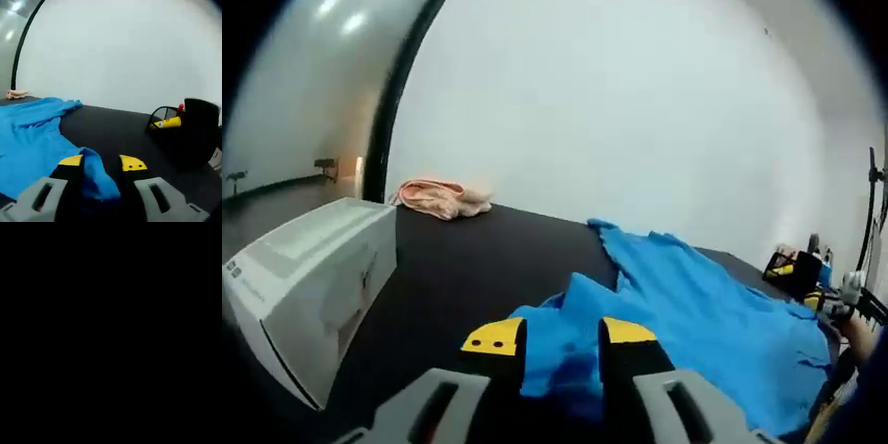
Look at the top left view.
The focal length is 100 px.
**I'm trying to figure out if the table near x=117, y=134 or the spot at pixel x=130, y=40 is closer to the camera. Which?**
the table near x=117, y=134

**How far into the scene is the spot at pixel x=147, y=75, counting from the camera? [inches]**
21.0 inches

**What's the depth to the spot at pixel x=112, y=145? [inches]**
8.3 inches

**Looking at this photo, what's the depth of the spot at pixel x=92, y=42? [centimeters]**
51.8 centimeters

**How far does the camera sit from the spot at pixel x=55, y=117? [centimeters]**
30.1 centimeters

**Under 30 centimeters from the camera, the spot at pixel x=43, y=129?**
yes

